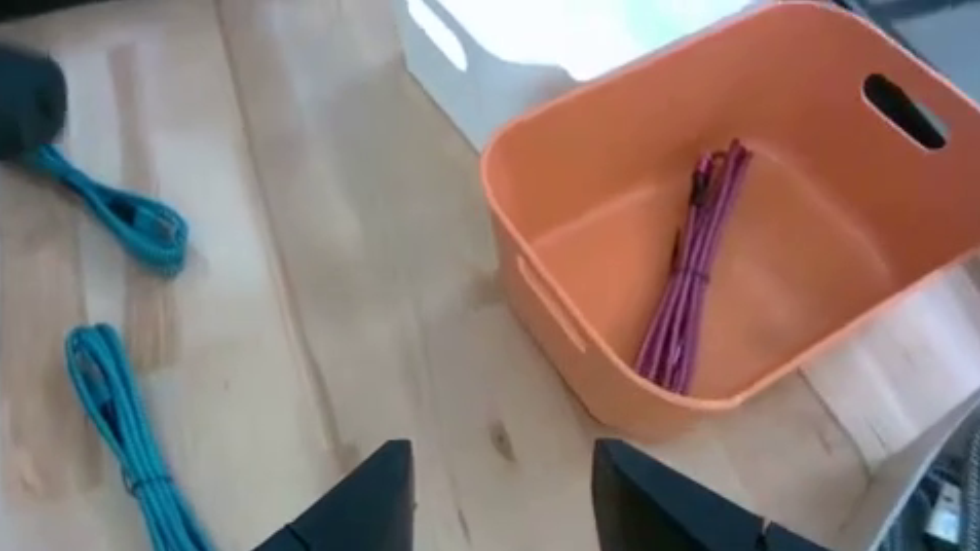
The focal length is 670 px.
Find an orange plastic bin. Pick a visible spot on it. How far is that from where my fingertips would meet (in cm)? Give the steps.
Where the fingertips would meet: pixel (520, 476), depth ~ 10.9 cm
Orange plastic bin: pixel (767, 192), depth ~ 35.3 cm
Forward = object depth - fingertip depth = 35.3 - 10.9 = 24.4 cm
Right of the fingertips ~ 15.5 cm
Down from the fingertips ~ -10.9 cm
Straight-line distance = sqrt(forward**2 + right**2 + down**2) = sqrt(24.4**2 + 15.5**2 + (-10.9)**2) = 30.9 cm
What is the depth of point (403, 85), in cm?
39.6
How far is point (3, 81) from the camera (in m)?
0.249
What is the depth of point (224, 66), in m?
0.405
